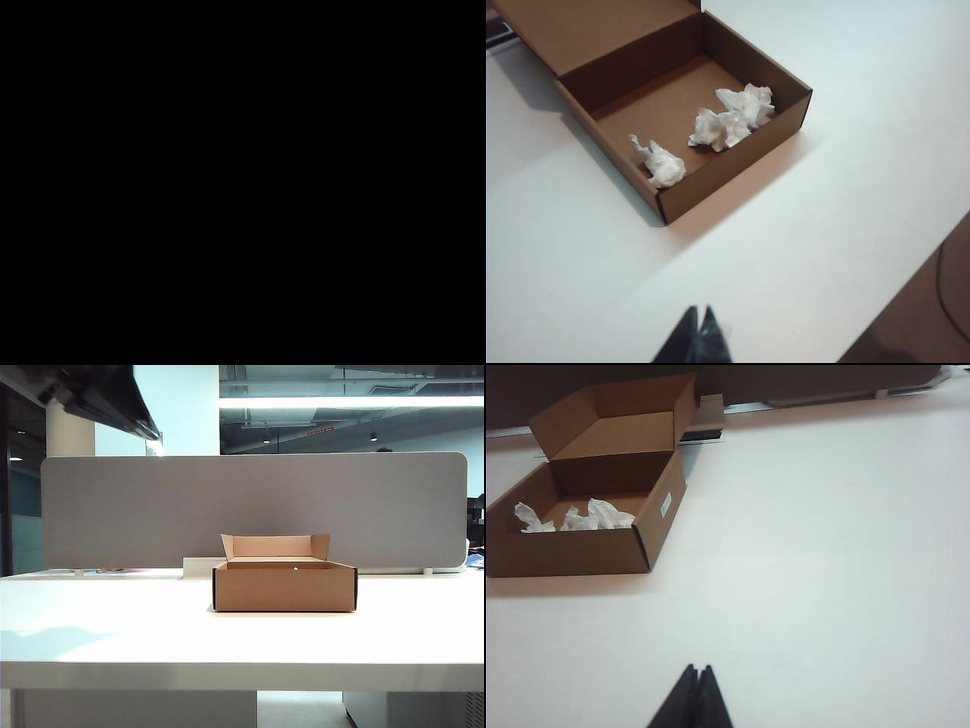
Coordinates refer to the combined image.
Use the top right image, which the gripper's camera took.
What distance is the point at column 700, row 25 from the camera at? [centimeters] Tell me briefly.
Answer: Somewhere near 44.8 centimeters.
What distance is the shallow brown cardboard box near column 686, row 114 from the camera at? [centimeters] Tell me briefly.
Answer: Somewhere near 42.4 centimeters.
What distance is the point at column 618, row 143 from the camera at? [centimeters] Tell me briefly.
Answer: Somewhere near 39.8 centimeters.
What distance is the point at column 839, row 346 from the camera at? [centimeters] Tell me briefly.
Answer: Somewhere near 29.8 centimeters.
